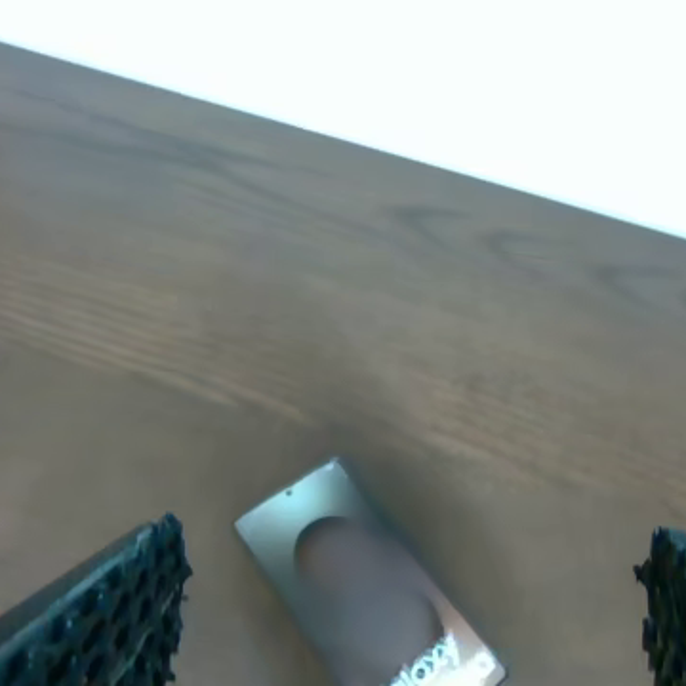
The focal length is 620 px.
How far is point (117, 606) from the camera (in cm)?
7.6
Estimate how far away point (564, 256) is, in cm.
59.9
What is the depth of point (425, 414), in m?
0.442
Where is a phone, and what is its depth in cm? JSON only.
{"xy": [393, 637], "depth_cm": 33.5}
